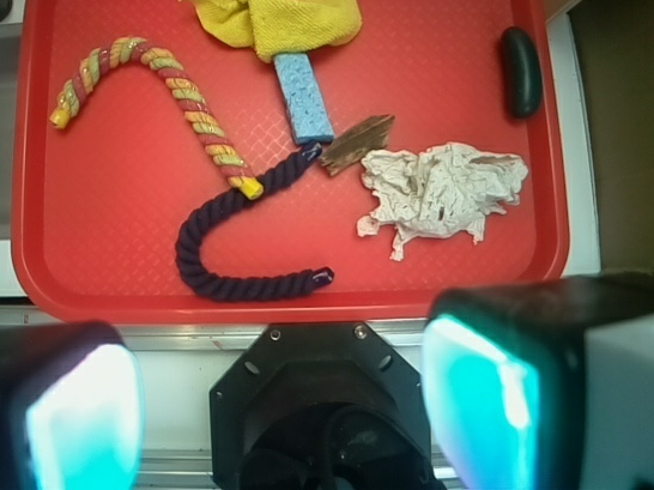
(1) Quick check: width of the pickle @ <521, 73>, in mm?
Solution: Approx. 26mm
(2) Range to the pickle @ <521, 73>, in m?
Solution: Approx. 0.28m
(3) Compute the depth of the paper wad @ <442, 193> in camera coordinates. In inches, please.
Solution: Approx. 10in
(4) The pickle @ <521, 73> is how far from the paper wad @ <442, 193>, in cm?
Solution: Approx. 12cm
